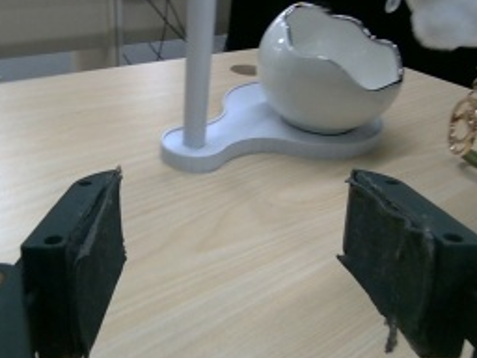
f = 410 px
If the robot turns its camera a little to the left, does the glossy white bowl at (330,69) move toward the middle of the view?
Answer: No.
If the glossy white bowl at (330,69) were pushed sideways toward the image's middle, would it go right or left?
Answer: Left.
